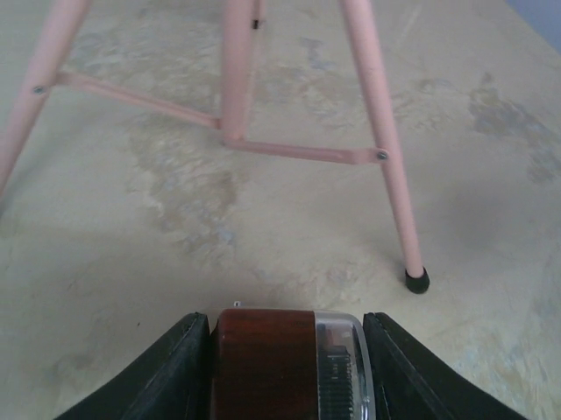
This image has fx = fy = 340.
**From the camera, how far is the point at (468, 19)? Tell me briefly.**
0.515 metres.

**am i right that the point at (262, 38) is further from camera than the point at (539, 381)**
yes

**closer to camera: the point at (305, 260) or the point at (293, 114)? Tell me briefly.**
Closer: the point at (305, 260)

**Does the gap between the lens and the point at (177, 153) exceed 0.2 metres?**
yes

**depth of the point at (341, 183)
Answer in a sentence.**
It's roughly 0.347 metres from the lens.

**Using depth, how far is the point at (539, 381) from the point at (468, 19)? Answer in a sentence.**
The distance is about 0.496 metres.

